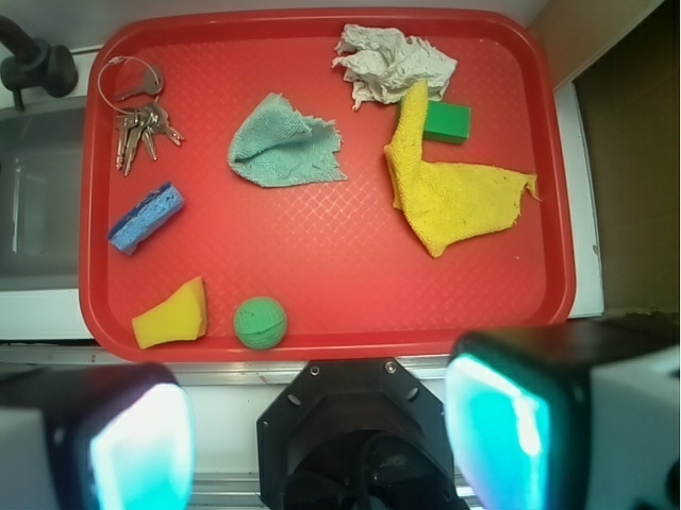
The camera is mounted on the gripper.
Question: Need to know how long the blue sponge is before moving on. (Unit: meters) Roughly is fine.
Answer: 0.07 m.

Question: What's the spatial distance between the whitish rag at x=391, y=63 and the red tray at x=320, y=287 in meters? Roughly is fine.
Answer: 0.19 m.

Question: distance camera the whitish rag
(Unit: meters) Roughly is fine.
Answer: 0.28 m.

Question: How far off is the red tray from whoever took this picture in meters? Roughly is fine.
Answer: 0.29 m.

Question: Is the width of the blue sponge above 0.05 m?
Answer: No.

